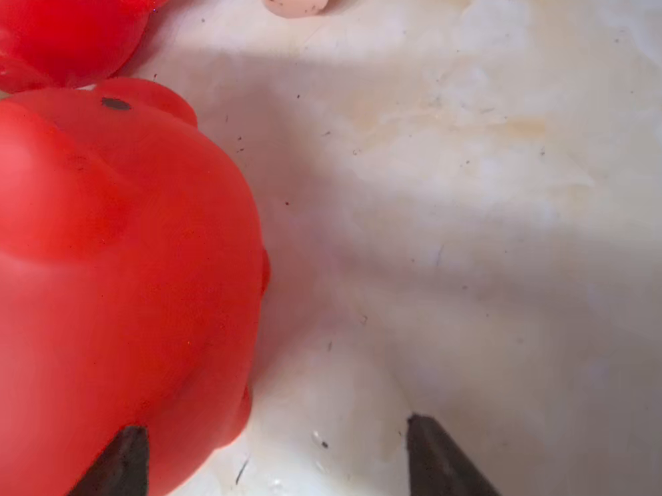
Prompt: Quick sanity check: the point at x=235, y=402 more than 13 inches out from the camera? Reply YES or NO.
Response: NO

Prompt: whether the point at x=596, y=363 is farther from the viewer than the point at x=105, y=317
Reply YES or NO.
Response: YES

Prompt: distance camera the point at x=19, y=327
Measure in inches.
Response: 3.4 inches

